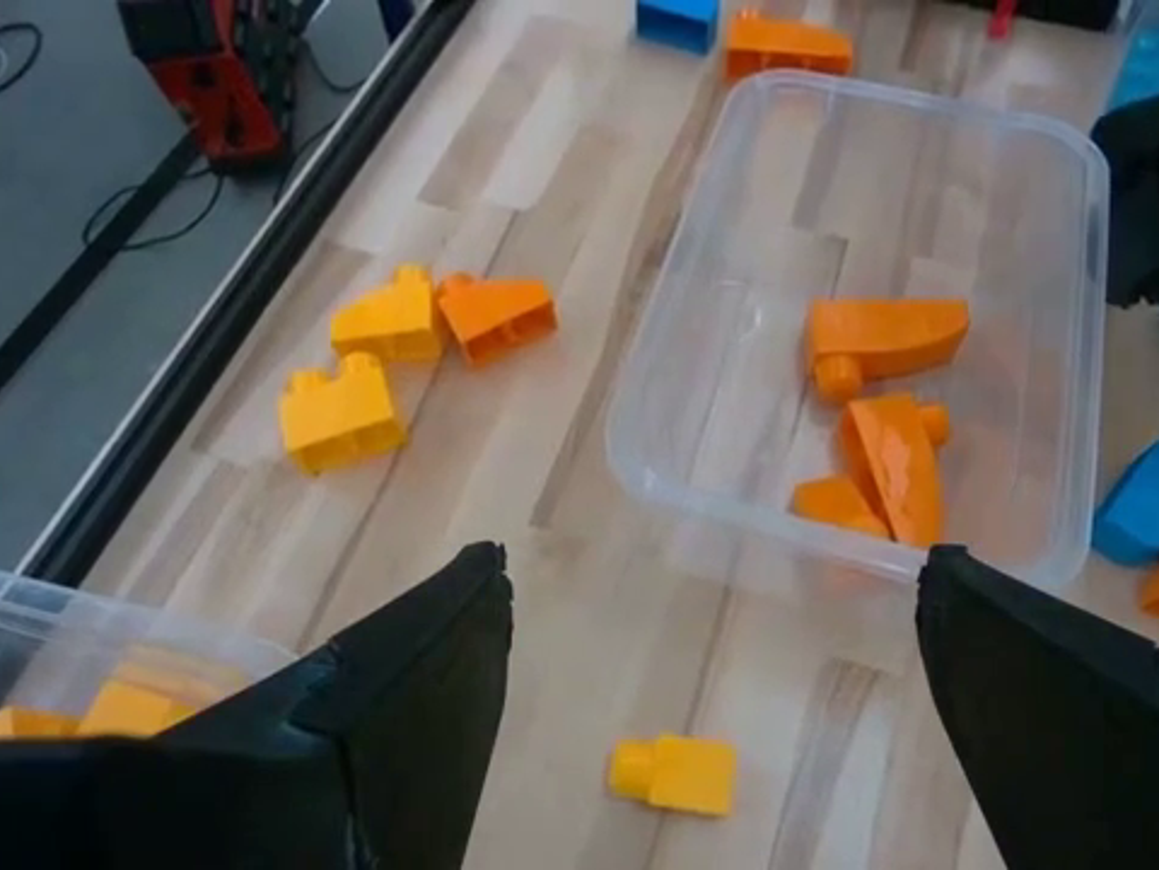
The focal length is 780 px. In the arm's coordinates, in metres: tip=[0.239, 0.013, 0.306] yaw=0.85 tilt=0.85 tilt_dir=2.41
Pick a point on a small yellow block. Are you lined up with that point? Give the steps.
Small yellow block: at (674, 772)
Going straight down, the gripper lands at: (669, 785)
Offset right in the picture ≈ 0.003 m
Offset up in the picture ≈ 0.005 m
Picture right, in the arm's axes = (cos(yaw), sin(yaw)) = (cos(0.85), sin(0.85)) = (0.660, 0.751)
Picture up, in the arm's axes = (-sin(yaw), cos(yaw)) = (-0.751, 0.660)
Move = offset right × picture right + offset up × picture up = 0.003 × (0.660, 0.751) + 0.005 × (-0.751, 0.660) = (-0.002, 0.006) m
Target = tip + move = (0.239, 0.013) + (-0.002, 0.006) = (0.237, 0.019) m
Length of the move = √((-0.002)² + 0.006²) = 0.006 m
Lined up (within 0.02 m)? 0.006 < 0.02, so yes
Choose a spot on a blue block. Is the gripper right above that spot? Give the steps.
Blue block: at (1152, 528)
Going straight down, the gripper lands at: (669, 785)
Offset right in the picture ≈ 0.259 m
Offset up in the picture ≈ 0.122 m
Picture right, in the arm's axes = (cos(yaw), sin(yaw)) = (cos(0.85), sin(0.85)) = (0.660, 0.751)
Picture up, in the arm's axes = (-sin(yaw), cos(yaw)) = (-0.751, 0.660)
Move = offset right × picture right + offset up × picture up = 0.259 × (0.660, 0.751) + 0.122 × (-0.751, 0.660) = (0.079, 0.275) m
Target = tip + move = (0.239, 0.013) + (0.079, 0.275) = (0.318, 0.288) m
Length of the move = √(0.079² + 0.275²) = 0.286 m
Lined up (within 0.02 m)? 0.286 ≥ 0.02, so no
